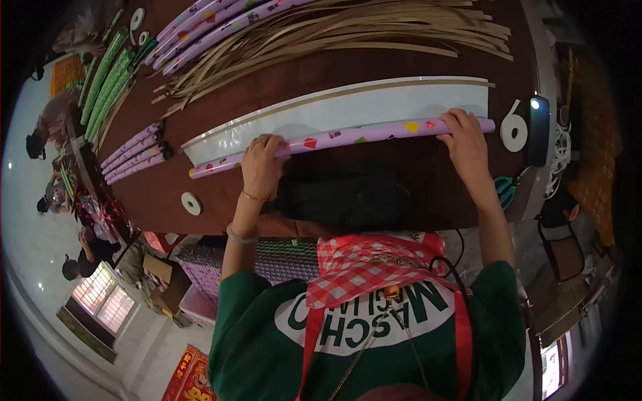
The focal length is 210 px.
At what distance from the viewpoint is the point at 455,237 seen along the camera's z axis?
1296mm

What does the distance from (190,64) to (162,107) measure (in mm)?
173

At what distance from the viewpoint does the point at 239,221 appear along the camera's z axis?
0.355m

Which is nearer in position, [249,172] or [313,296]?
[313,296]

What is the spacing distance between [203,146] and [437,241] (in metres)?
0.630

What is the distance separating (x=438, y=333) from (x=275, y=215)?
0.438m

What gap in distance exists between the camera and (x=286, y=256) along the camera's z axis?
104.8 cm

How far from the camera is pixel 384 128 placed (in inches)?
12.65

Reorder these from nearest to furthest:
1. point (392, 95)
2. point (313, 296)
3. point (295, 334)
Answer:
point (295, 334), point (313, 296), point (392, 95)

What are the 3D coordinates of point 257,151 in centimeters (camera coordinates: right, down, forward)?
(-10.2, -9.3, 34.6)

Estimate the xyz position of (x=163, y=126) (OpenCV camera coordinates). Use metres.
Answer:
(-0.431, -0.221, 0.436)

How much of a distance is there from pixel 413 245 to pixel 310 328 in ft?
1.025

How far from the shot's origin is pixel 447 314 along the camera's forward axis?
0.171 metres

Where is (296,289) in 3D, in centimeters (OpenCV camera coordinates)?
(-2.7, 12.2, 27.6)

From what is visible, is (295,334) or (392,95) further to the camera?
(392,95)

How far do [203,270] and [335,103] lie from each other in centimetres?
139.8

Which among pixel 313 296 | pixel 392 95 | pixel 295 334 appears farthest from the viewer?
pixel 392 95

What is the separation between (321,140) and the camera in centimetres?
35.7

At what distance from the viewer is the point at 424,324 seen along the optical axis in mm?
168

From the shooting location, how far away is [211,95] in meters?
0.363

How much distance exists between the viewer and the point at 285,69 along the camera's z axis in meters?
0.313

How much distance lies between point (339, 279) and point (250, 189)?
0.700ft

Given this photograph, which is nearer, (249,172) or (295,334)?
(295,334)
